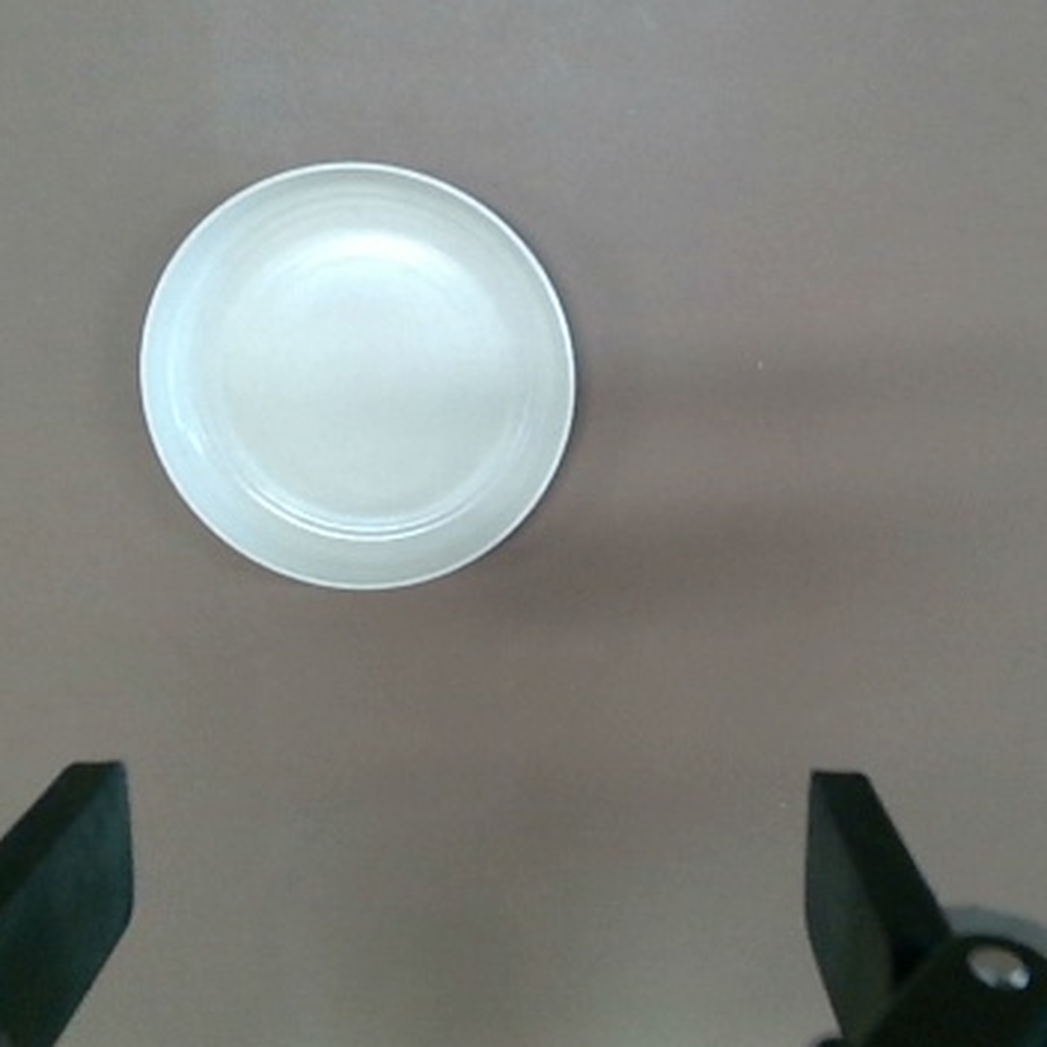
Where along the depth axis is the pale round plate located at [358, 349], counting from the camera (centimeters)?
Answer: Roughly 54 centimeters.
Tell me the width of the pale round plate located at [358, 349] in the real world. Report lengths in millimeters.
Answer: Roughly 198 millimeters.
